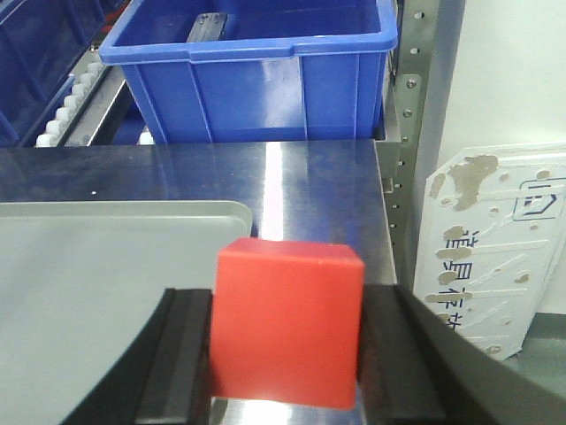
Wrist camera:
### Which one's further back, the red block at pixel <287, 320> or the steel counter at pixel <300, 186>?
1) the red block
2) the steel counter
2

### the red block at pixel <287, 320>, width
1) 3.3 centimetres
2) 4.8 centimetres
1

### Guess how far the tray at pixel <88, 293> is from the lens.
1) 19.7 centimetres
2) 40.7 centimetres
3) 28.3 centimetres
2

